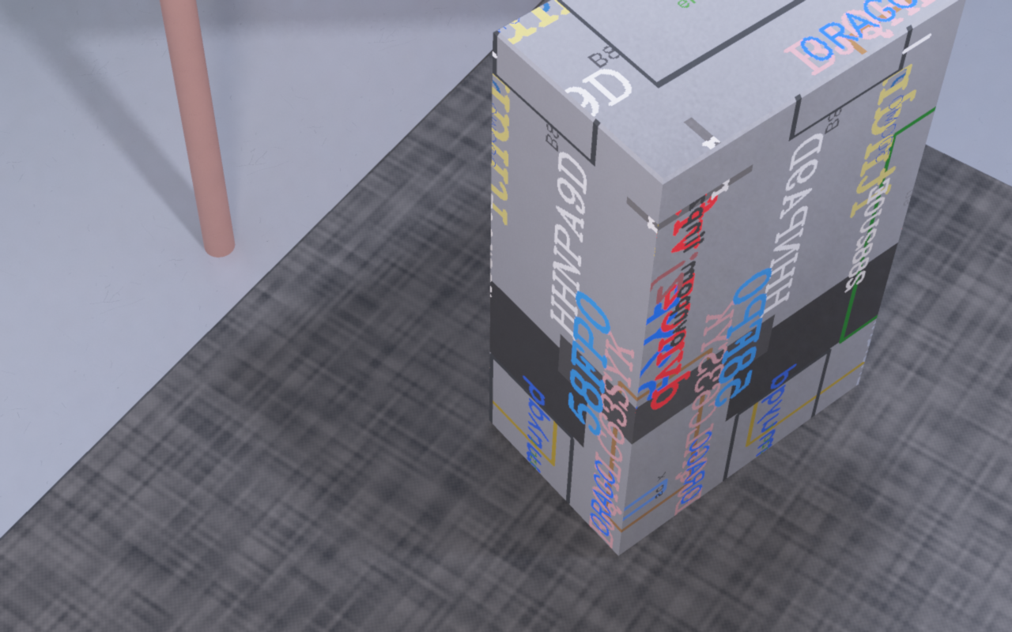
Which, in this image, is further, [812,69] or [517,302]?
[517,302]

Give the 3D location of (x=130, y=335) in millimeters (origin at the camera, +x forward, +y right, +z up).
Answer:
(1673, -330, -17)

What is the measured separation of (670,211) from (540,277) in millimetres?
76

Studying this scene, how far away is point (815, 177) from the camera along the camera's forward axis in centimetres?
48.7

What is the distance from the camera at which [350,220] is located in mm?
649

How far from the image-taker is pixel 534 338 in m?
0.539

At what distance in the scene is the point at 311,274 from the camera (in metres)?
0.635

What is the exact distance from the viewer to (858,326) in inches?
22.68

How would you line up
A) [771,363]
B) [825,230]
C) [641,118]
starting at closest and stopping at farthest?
[641,118] → [825,230] → [771,363]

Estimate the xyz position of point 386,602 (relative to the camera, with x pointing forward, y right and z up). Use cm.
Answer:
(56.1, -3.5, -8.4)

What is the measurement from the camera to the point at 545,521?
0.579 m

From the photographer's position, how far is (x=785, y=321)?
1.758 feet

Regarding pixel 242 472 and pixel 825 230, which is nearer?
pixel 825 230

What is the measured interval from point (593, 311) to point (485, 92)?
0.674 ft

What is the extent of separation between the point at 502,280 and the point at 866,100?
11.7 cm

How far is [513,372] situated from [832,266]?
0.099 meters

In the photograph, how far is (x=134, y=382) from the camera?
1643mm
